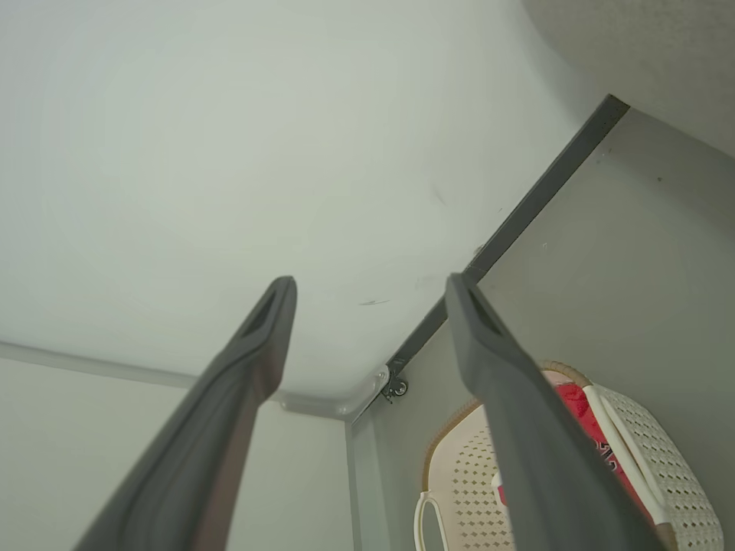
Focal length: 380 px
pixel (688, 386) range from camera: 419 mm
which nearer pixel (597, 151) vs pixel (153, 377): pixel (597, 151)
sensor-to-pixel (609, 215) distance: 553 mm
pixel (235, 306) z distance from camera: 713 mm
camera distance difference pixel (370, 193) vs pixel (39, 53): 192 mm
